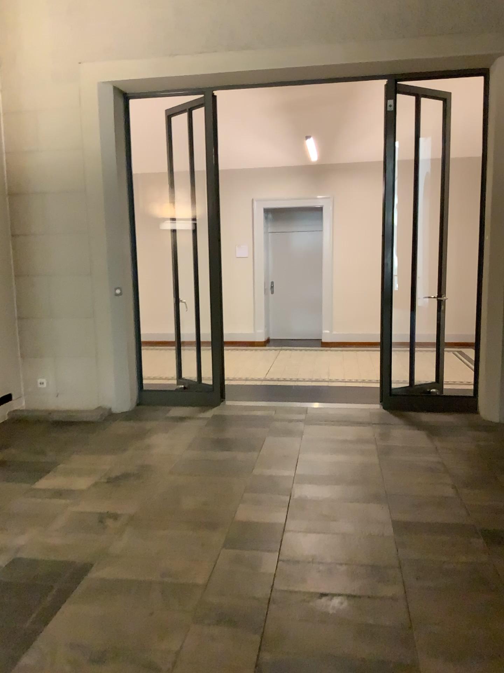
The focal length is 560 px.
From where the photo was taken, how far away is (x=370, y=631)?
227 cm

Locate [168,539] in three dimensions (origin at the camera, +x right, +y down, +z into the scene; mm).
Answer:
(-451, 1140, 3039)

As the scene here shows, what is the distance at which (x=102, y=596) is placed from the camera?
2547mm

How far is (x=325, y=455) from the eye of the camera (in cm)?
421

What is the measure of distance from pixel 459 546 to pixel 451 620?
0.61m

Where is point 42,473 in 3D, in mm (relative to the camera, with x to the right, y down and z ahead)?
(-1496, 1030, 3998)

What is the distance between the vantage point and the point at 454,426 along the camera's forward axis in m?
4.78

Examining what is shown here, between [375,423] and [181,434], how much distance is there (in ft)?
5.60

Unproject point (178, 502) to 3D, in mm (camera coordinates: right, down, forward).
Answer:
(-452, 1078, 3484)

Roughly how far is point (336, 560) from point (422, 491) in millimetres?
1006

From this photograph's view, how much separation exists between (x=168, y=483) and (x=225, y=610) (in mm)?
1421

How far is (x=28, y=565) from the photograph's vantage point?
2.82 m

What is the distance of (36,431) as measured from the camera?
4902 millimetres

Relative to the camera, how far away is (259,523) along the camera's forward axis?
3.19 meters

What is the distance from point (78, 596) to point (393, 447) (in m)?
2.62

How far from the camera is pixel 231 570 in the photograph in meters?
2.72

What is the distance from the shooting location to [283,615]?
238 cm
